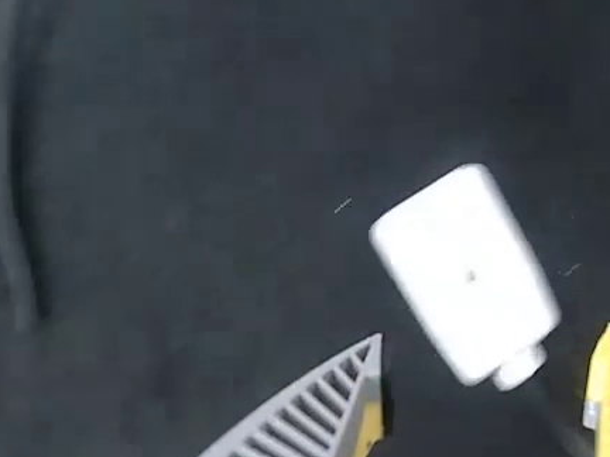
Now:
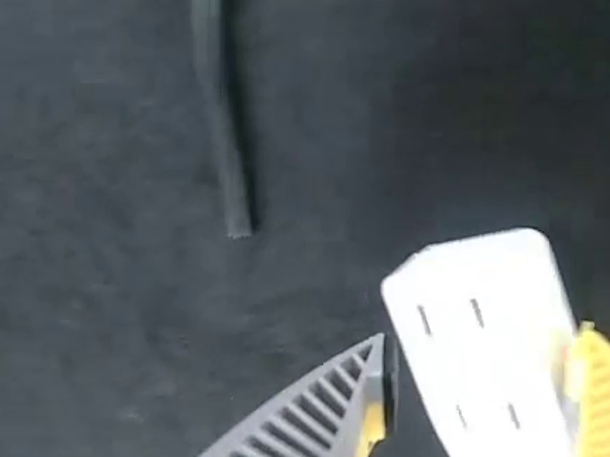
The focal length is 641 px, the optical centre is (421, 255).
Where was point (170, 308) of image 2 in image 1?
out of view
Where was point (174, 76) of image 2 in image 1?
out of view
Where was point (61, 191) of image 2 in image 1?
out of view
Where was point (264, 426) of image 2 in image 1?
on the gripper
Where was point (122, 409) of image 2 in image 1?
out of view
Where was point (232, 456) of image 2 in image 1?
on the gripper
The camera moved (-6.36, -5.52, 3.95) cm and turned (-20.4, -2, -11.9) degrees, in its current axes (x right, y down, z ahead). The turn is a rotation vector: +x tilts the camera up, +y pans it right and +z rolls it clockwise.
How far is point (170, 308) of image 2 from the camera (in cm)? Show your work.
Same point in image 1: out of view, so can't triangulate
Depth by eye ≈ 14.3 cm
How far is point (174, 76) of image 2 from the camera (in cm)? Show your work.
Same point in image 1: out of view, so can't triangulate
Depth by eye ≈ 13.0 cm
